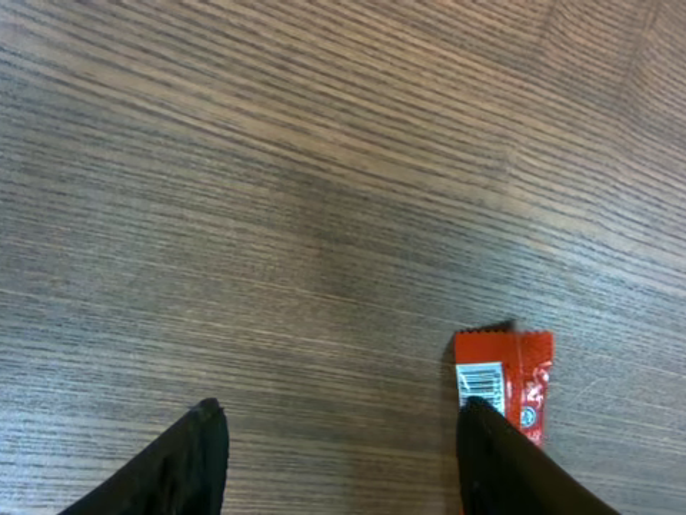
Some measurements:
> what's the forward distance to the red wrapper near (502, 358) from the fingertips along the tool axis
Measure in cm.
5.9 cm forward.
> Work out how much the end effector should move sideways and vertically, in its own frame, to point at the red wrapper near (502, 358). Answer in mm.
Move 55 mm right and 30 mm down.
